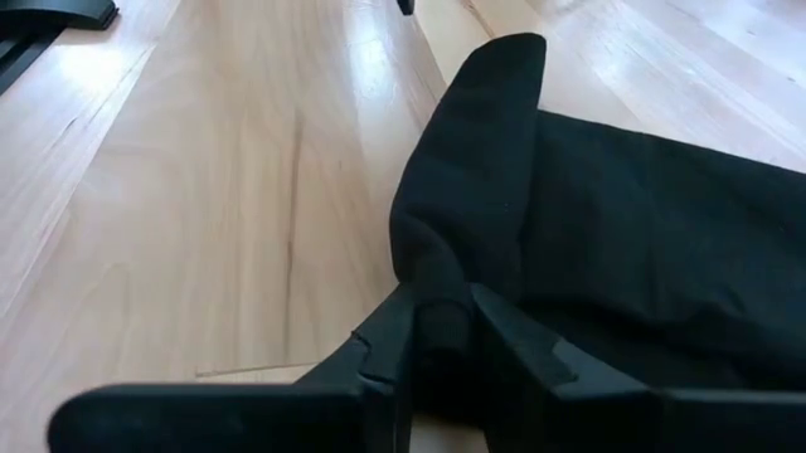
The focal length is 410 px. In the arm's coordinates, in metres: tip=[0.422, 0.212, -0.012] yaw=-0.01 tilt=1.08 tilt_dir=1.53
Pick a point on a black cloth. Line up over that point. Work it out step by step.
Black cloth: at (440, 313)
Where the gripper would land: (442, 297)
Error right in the image ≈ -0.003 m
Error up in the image ≈ -0.014 m
Image right, in the arm's axes = (cos(yaw), sin(yaw)) = (cos(-0.01), sin(-0.01)) = (1.000, -0.010)
Image up, in the arm's axes = (-sin(yaw), cos(yaw)) = (0.010, 1.000)
Move = error right · image right + error up · image up = -0.003 · (1.000, -0.010) + (-0.014) · (0.010, 1.000) = (-0.003, -0.014) m
Target = tip + move = (0.422, 0.212) + (-0.003, -0.014) = (0.419, 0.198) m
Length of the move = √((-0.003)² + (-0.014)²) = 0.014 m
Lined up to begin with (within 0.02 m)? 0.014 < 0.02, so yes
